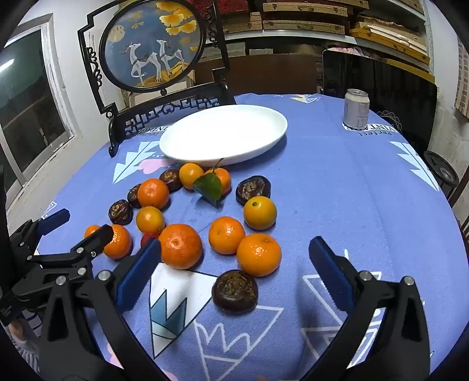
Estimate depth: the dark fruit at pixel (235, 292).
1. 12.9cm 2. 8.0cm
1
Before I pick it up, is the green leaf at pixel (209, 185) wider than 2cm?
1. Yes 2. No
1
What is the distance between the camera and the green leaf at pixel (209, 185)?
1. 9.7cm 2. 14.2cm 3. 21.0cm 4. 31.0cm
3
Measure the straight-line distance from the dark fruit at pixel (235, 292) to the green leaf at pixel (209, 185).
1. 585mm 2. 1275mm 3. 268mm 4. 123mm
4
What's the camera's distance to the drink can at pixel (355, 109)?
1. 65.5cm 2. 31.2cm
2
